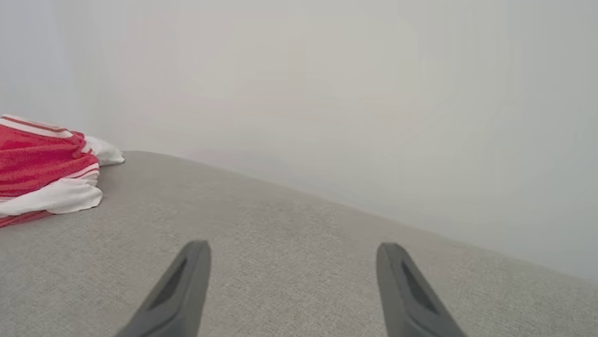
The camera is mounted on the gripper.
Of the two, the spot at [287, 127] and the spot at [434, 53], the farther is the spot at [287, 127].
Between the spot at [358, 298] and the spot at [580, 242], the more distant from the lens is the spot at [580, 242].
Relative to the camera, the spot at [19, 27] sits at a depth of 88.6 centimetres.
